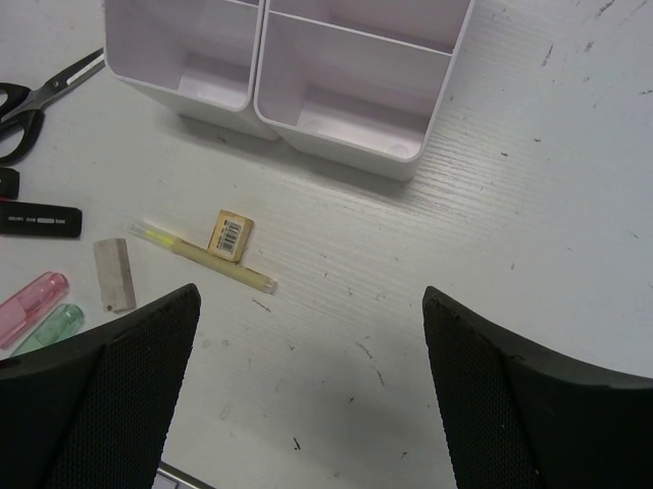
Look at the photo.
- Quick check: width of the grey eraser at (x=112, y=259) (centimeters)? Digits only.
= 2.4
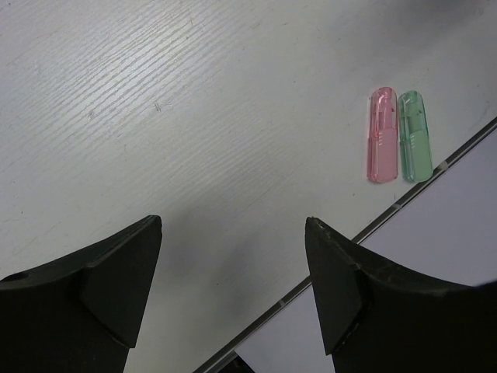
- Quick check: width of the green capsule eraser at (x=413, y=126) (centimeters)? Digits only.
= 2.5
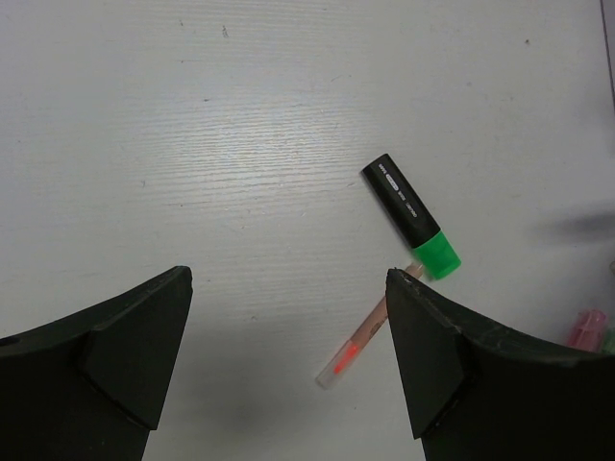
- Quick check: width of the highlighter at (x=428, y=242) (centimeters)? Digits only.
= 2.6
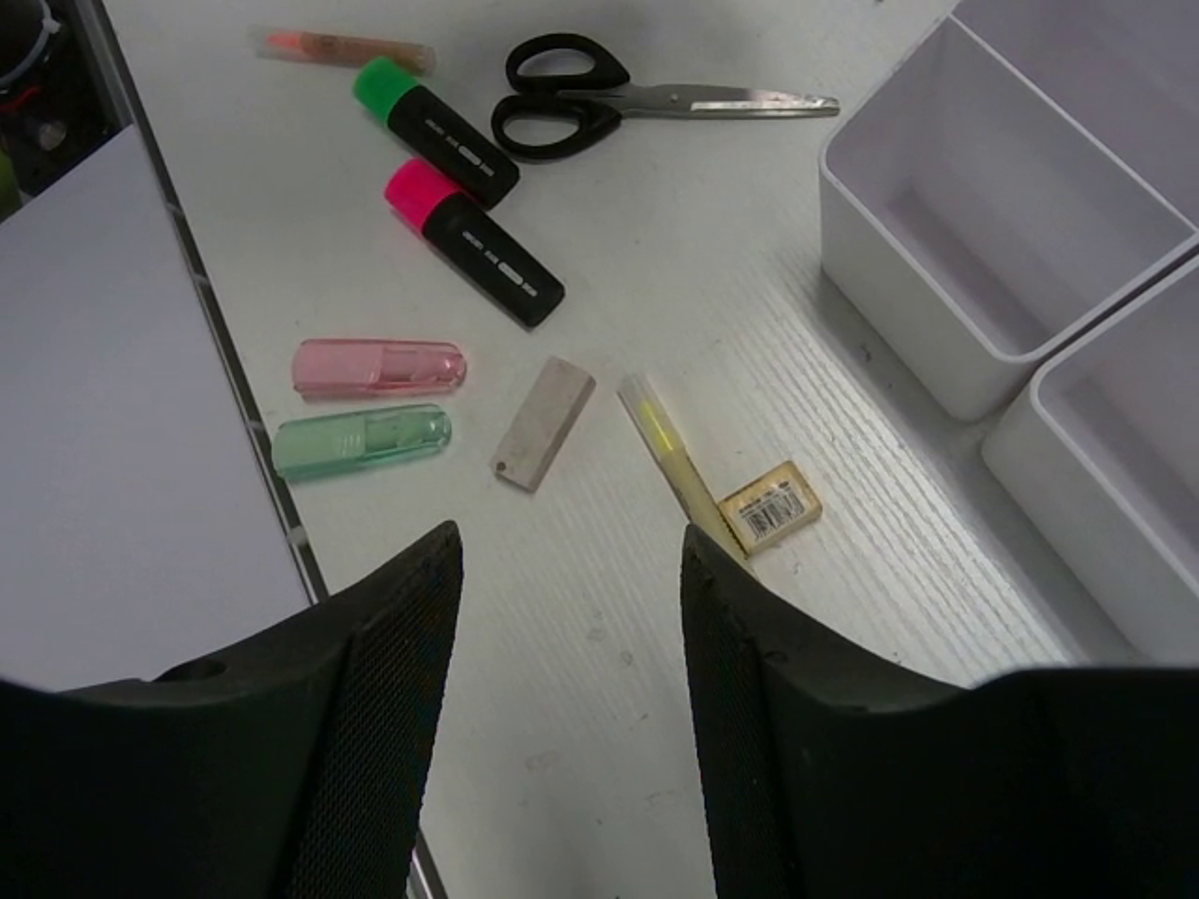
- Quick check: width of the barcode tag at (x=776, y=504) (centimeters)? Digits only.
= 3.1
